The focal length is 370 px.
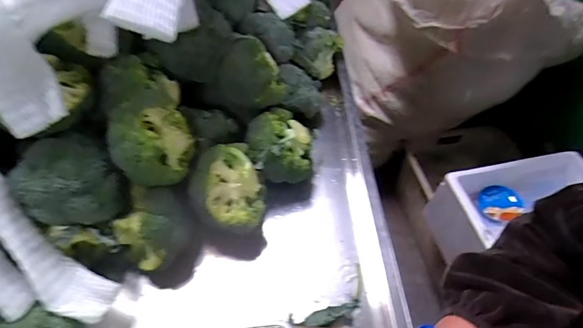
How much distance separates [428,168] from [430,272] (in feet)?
1.333

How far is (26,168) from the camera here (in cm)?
42.8

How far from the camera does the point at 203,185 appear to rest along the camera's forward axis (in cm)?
49.2

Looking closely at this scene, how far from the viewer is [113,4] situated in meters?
0.352

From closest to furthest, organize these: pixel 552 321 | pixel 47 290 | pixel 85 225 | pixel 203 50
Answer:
pixel 552 321, pixel 47 290, pixel 85 225, pixel 203 50

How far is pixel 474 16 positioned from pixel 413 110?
0.330 metres

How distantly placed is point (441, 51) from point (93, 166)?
2.897 ft

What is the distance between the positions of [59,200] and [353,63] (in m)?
0.945

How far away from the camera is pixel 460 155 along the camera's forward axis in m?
1.489

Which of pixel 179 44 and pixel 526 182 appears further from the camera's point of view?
pixel 526 182

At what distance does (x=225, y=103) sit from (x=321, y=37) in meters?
0.256

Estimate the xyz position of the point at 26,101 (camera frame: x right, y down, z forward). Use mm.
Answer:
(-286, -68, 396)

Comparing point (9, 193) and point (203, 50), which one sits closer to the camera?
point (9, 193)

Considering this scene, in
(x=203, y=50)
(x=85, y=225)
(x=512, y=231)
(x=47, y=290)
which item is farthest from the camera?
(x=203, y=50)

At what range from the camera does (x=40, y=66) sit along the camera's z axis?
1.278 ft

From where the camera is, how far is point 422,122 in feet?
3.938

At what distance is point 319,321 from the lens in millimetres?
475

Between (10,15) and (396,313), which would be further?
(396,313)

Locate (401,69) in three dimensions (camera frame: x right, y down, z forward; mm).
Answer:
(338, -289, 1126)

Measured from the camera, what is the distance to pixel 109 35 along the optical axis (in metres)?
0.458

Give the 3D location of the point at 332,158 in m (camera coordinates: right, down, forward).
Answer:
(0.076, -0.011, 0.682)

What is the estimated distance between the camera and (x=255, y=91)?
0.574 m

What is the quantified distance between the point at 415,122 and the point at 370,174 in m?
0.683
